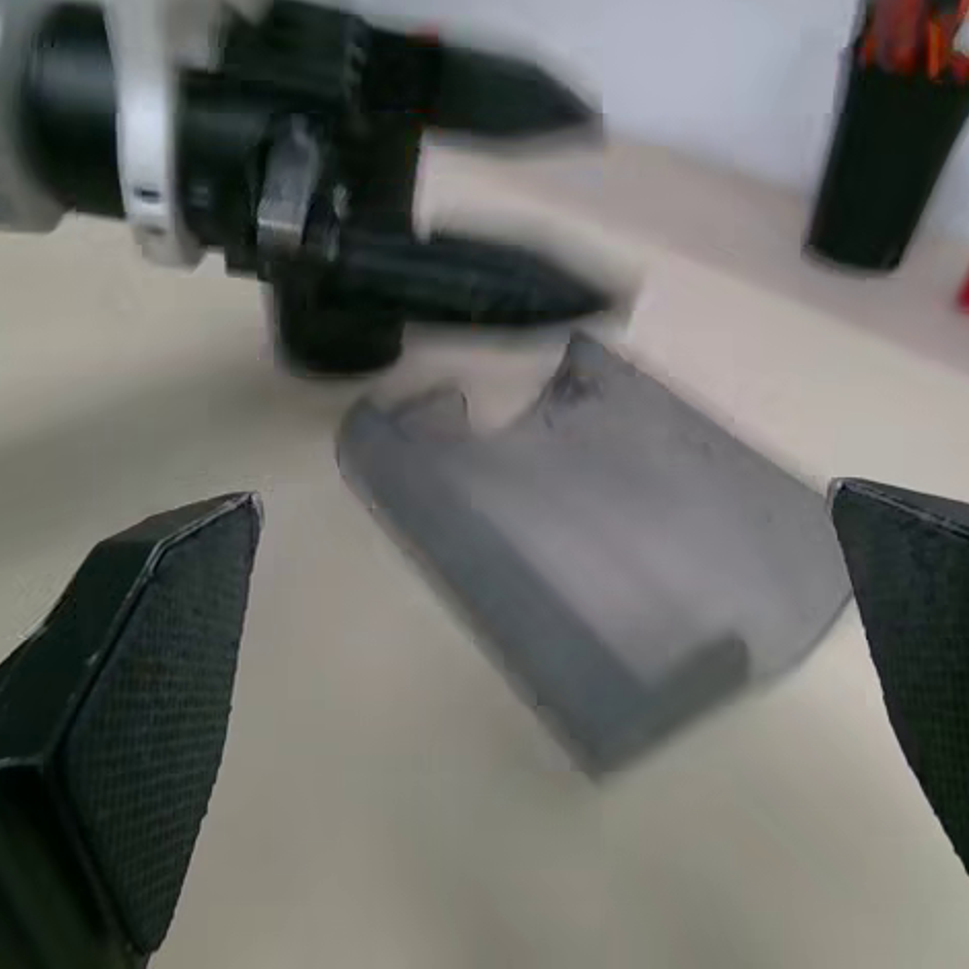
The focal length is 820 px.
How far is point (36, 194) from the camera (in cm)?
21.2
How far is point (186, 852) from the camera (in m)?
0.075
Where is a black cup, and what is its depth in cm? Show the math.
Position in the image: (885, 217)
Edges: (876, 270), (918, 75)
Size in pixels = √((918 − 876)² + (270 − 75)²) = 199 px
Physical size ≈ 10.7 cm
Depth = focal length × physical size ÷ size in pixels = 820 × 10.7 ÷ 199 = 44.1 cm
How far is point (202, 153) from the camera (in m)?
0.197
